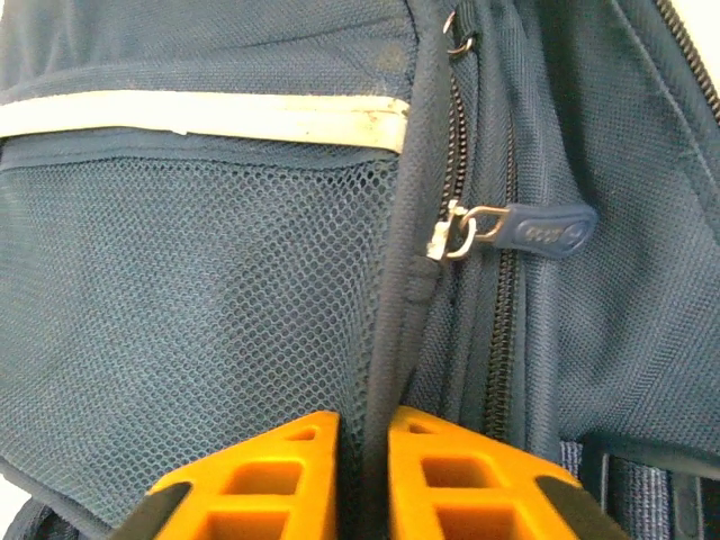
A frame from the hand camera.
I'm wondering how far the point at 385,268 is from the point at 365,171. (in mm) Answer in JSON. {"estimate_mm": 23}
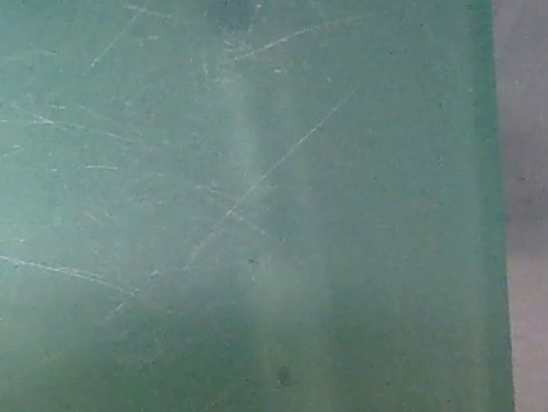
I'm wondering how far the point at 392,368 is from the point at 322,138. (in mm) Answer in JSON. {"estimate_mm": 27}
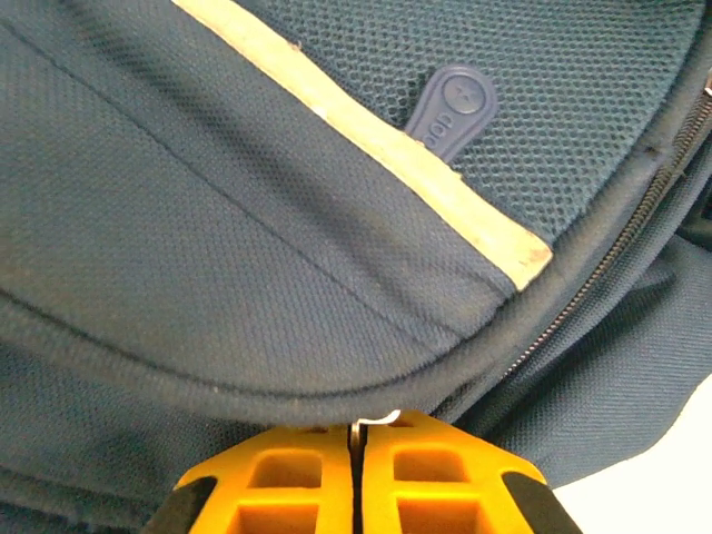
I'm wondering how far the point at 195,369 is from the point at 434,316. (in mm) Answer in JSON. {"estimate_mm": 41}
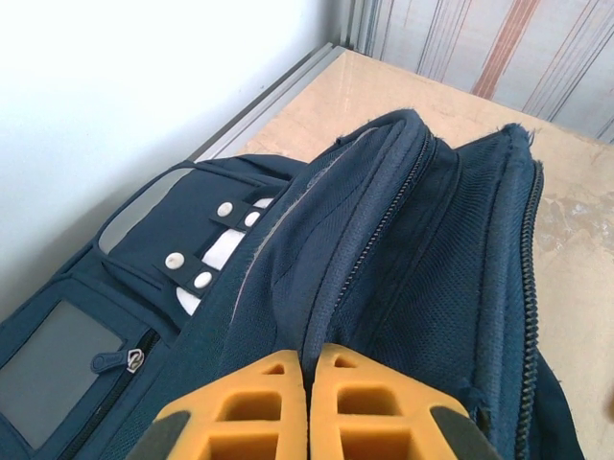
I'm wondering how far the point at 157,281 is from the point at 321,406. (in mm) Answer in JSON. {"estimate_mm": 256}
